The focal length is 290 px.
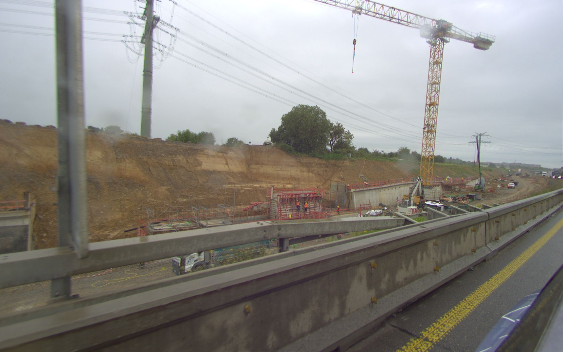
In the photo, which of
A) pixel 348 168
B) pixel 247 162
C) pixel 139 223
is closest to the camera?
pixel 139 223

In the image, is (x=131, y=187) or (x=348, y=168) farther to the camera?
(x=348, y=168)

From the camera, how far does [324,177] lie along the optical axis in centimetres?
7367

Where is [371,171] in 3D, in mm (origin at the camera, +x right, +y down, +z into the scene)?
(23900, -217, 74402)

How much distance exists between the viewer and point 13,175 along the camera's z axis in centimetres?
3469

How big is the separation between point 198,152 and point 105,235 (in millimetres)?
32424

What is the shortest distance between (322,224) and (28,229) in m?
34.3

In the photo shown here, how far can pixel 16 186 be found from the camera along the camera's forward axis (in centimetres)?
3376

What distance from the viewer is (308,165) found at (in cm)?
7749

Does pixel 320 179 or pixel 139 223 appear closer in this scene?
pixel 139 223

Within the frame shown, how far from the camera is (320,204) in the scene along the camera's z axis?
2037 inches

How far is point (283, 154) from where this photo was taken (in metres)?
78.8

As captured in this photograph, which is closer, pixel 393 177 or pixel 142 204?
pixel 142 204

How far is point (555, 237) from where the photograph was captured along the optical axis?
693 cm

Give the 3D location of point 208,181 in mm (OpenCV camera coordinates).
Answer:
(-14511, 1803, 60585)

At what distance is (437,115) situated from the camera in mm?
55468

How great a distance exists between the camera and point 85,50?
1972 mm

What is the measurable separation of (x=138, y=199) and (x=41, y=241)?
14311 millimetres

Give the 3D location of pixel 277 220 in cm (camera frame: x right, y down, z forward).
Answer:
(-2, 719, 4589)

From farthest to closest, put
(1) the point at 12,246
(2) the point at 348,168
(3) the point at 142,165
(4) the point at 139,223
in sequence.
(2) the point at 348,168, (3) the point at 142,165, (4) the point at 139,223, (1) the point at 12,246

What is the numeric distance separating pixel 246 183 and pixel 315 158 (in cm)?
2339

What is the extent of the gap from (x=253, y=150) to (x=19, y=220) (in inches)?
2166

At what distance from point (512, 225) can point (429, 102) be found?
56064 mm
